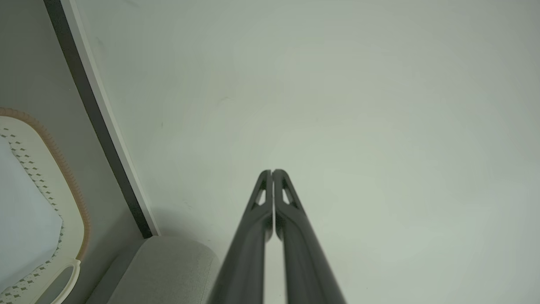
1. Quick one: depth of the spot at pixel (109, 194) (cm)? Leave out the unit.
65.6
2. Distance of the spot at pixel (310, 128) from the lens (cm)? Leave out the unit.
59.0
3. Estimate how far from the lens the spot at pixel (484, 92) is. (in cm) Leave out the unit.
52.3
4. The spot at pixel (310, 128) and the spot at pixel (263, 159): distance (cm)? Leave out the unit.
16.3
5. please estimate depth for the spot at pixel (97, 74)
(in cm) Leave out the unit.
52.2
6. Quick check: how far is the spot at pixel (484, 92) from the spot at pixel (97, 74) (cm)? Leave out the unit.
96.2
